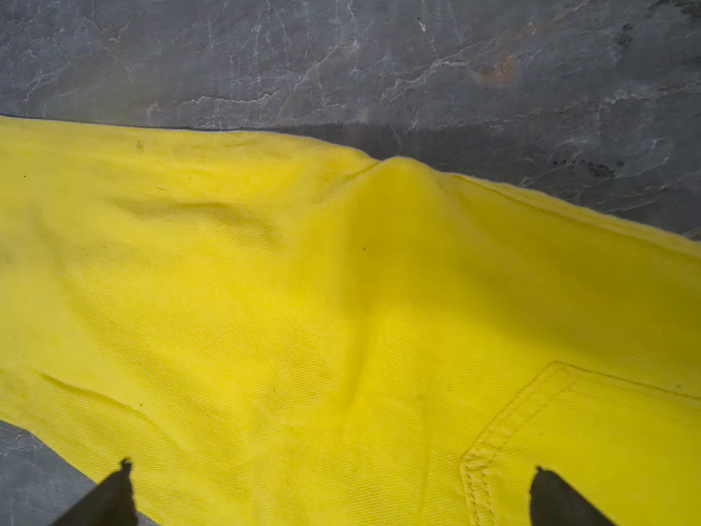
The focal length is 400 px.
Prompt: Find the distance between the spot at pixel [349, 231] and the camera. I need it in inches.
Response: About 8.2 inches.

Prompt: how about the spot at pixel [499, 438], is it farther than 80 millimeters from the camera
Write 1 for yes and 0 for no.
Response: 1

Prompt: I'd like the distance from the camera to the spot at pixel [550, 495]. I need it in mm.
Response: About 93 millimeters.

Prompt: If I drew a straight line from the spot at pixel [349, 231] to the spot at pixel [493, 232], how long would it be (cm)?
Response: About 6.9 centimeters.

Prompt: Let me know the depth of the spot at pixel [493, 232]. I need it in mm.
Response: About 189 millimeters.

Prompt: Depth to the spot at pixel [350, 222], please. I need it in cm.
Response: About 20.8 centimeters.

